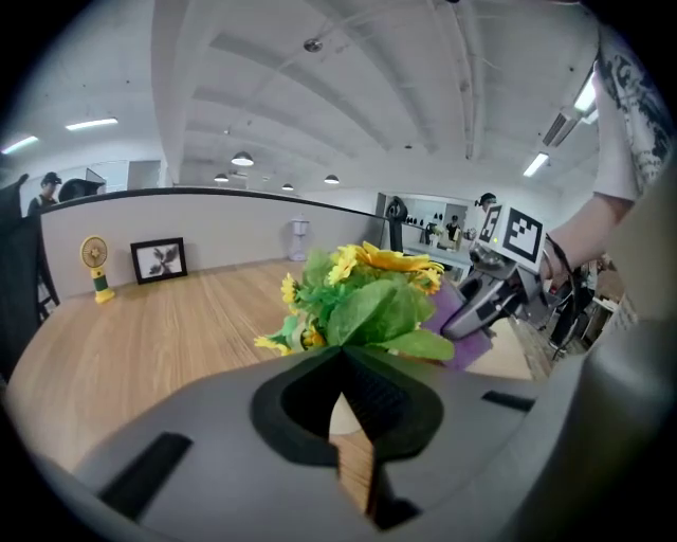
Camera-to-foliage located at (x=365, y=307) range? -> 114 mm
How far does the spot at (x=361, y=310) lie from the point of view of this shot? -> 114 mm
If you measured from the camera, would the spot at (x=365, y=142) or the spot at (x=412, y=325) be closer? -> the spot at (x=412, y=325)
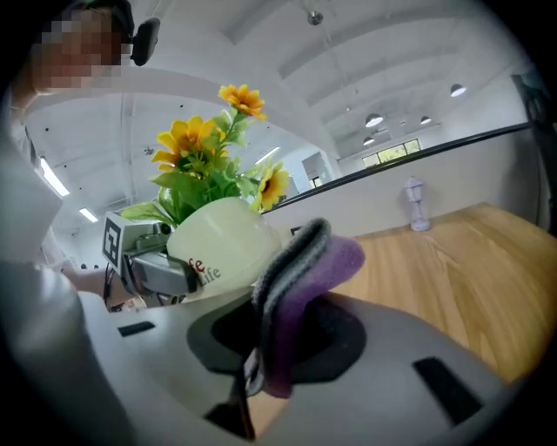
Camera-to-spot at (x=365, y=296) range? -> 238 mm
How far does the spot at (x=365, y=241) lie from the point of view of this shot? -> 459 mm
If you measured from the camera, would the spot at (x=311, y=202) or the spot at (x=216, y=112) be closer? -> the spot at (x=311, y=202)
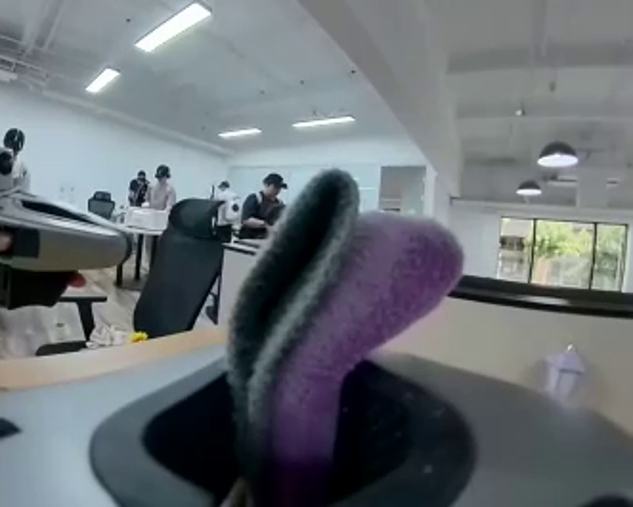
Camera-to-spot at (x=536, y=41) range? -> 2466 mm
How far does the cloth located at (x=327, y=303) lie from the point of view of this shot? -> 70 mm
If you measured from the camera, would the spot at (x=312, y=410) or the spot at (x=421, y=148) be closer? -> the spot at (x=312, y=410)
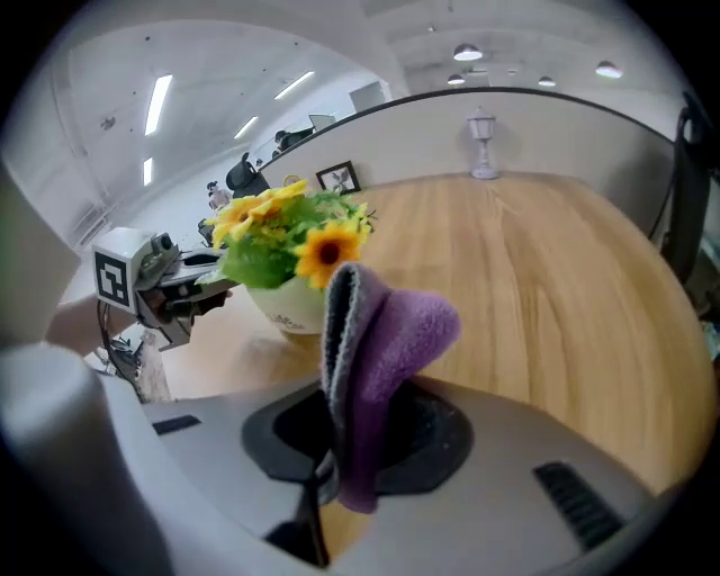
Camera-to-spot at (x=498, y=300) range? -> 146 mm
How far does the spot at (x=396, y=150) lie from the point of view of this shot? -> 452 mm
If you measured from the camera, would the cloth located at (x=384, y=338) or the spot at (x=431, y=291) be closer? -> the cloth located at (x=384, y=338)
